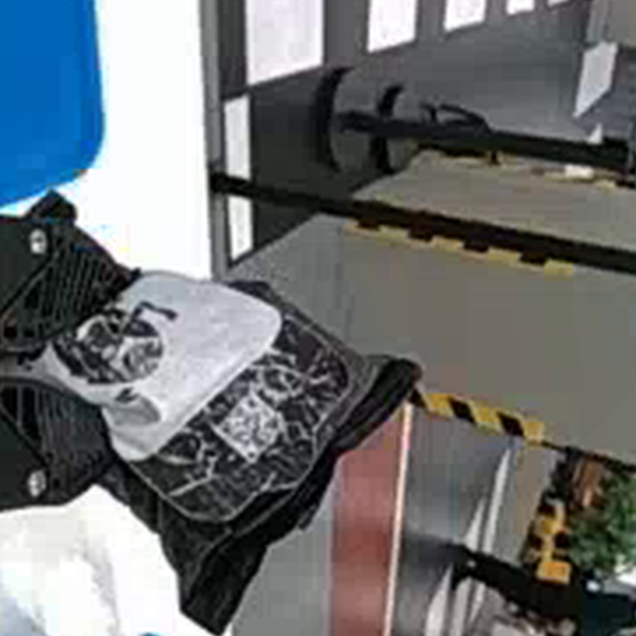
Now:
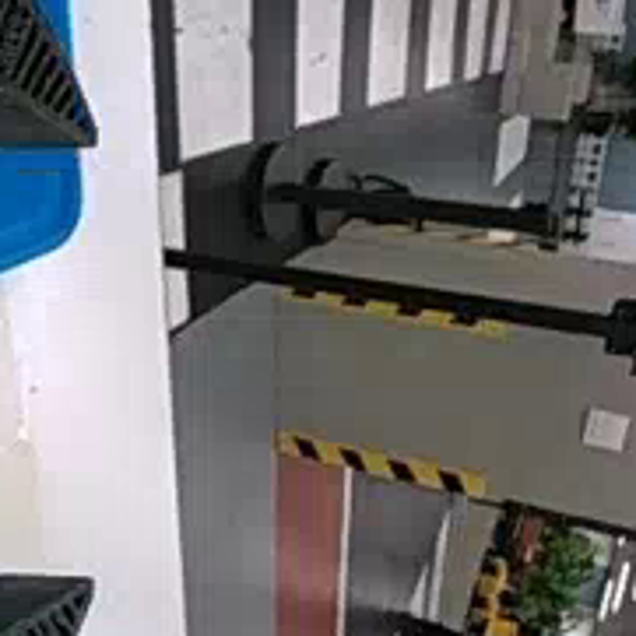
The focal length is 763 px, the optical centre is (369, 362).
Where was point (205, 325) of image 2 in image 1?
[267, 256]
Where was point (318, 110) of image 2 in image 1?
[391, 33]
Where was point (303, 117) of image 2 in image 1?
[376, 41]
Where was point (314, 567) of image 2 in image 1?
[370, 496]
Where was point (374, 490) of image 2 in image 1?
[433, 427]
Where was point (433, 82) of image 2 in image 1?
[516, 4]
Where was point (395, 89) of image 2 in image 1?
[474, 12]
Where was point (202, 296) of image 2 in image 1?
[265, 227]
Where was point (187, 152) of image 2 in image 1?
[254, 77]
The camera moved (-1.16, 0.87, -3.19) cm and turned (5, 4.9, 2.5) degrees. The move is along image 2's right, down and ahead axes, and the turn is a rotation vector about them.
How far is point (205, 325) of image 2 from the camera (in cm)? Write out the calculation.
Match in image 1: (267, 256)
Lens distortion: small
With the camera's turn undone = (267, 256) rotated by (-5, -4.9, -2.5) degrees = (198, 328)
Shift in x = 198 - 205 = -7 px, too small to triangulate
Depth by eye ~ 221.6 cm
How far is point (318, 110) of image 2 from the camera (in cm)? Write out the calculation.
Match in image 1: (391, 33)
Lens distortion: small
With the camera's turn undone = (391, 33) rotated by (-5, -4.9, -2.5) degrees = (314, 110)
Shift in x = 314 - 318 = -4 px, too small to triangulate
Depth by eye ~ 272.9 cm
